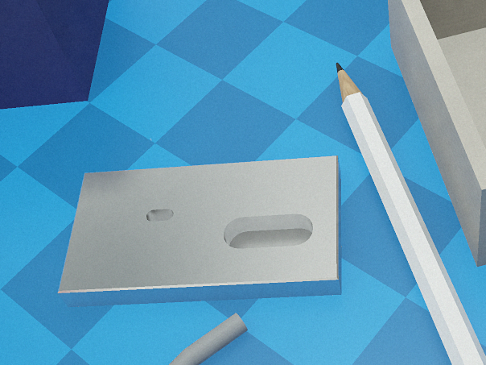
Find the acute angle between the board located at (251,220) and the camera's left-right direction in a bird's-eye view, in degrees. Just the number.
4
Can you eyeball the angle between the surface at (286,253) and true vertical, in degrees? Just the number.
90
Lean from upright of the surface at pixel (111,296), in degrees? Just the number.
0
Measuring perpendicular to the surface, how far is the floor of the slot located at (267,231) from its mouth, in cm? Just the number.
0.8
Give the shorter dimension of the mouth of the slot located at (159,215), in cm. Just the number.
0.4
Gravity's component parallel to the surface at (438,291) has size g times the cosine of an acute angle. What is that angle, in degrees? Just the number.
89
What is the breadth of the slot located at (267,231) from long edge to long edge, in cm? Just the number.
1.1
